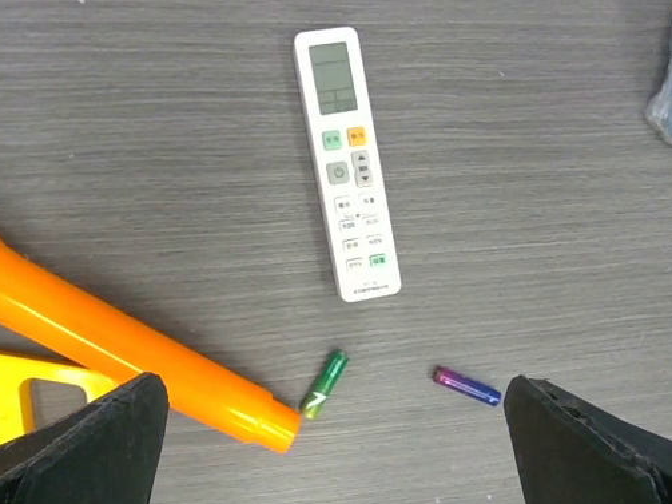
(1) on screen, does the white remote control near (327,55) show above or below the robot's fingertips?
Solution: above
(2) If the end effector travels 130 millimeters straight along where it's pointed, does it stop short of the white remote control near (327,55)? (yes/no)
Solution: yes
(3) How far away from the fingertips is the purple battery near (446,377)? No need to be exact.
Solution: about 21 centimeters
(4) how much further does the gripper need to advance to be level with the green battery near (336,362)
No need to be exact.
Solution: about 12 centimeters
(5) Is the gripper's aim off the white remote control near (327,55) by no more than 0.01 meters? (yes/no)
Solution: no
